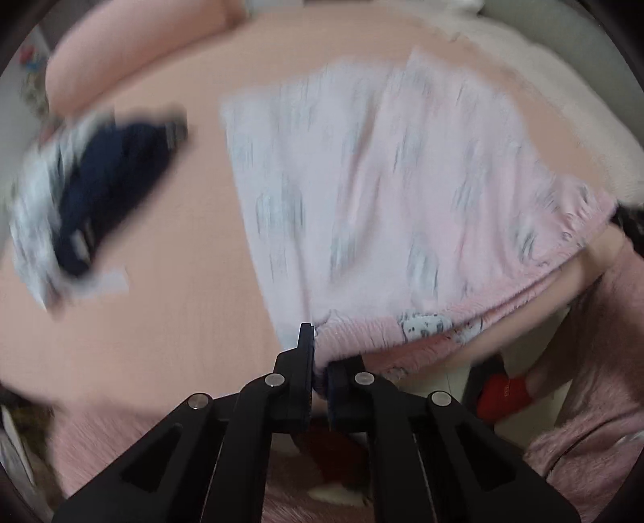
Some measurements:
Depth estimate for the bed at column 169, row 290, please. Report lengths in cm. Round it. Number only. 21
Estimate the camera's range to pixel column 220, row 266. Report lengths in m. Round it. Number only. 0.21
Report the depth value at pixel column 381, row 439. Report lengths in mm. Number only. 53
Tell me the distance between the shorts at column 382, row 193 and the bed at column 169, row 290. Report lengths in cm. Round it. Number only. 22
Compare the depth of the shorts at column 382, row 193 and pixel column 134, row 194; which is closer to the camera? shorts at column 382, row 193
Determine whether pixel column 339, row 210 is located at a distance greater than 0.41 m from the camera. no
